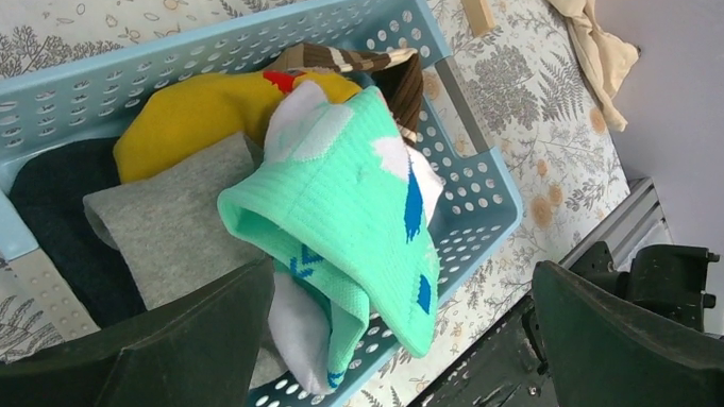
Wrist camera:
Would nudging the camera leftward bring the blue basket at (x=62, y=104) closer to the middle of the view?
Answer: yes
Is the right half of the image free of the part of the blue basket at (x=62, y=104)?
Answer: yes
